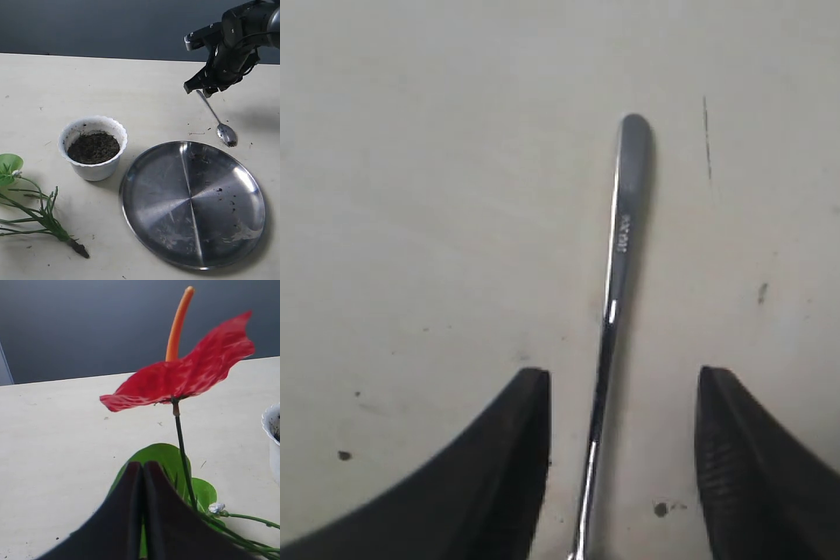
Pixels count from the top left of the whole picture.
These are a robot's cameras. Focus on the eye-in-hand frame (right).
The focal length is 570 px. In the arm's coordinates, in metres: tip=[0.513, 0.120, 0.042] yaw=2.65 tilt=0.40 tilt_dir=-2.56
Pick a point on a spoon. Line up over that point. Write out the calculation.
Spoon: pixel (622, 234)
Going straight down, the gripper lands at: (582, 349)
Error right in the picture ≈ 0.012 m
Error up in the picture ≈ 0.038 m
Picture right, in the arm's axes = (cos(yaw), sin(yaw)) = (cos(2.65), sin(2.65)) = (-0.882, 0.472)
Picture up, in the arm's axes = (-sin(yaw), cos(yaw)) = (-0.472, -0.882)
Move = error right · picture right + error up · picture up = 0.012 · (-0.882, 0.472) + 0.038 · (-0.472, -0.882) = (-0.029, -0.028) m
Target = tip + move = (0.513, 0.120) + (-0.029, -0.028) = (0.484, 0.092) m
Length of the move = √((-0.029)² + (-0.028)²) = 0.040 m
Lined up already (within 0.02 m)? 0.040 ≥ 0.02, so no
